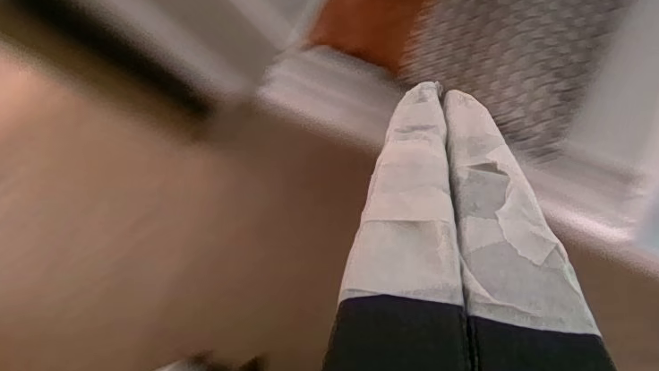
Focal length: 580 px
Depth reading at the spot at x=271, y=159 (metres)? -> 1.042
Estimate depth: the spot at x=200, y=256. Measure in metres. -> 1.044
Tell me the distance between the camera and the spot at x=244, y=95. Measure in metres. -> 1.025
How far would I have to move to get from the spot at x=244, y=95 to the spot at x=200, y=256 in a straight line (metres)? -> 0.291
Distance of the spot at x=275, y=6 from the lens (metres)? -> 0.914
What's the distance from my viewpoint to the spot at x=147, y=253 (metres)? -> 1.088
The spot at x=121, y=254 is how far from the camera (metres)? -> 1.108
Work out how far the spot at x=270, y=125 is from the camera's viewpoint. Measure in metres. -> 1.060
